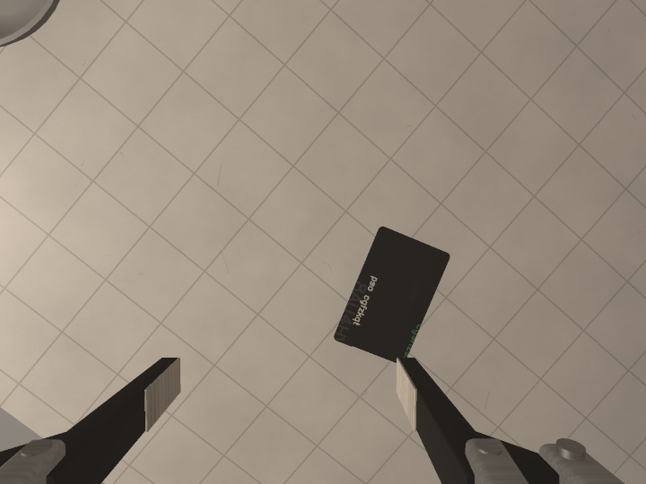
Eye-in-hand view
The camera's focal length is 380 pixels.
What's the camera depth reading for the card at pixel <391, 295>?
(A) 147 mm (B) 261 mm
(B) 261 mm

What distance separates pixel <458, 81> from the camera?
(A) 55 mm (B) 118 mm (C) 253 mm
(C) 253 mm

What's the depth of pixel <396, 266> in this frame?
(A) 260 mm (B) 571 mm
(A) 260 mm

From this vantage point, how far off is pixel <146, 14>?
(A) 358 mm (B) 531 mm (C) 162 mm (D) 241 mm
(D) 241 mm

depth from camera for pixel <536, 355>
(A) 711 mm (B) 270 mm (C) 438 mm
(B) 270 mm

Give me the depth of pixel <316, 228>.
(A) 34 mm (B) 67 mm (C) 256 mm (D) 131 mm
(C) 256 mm

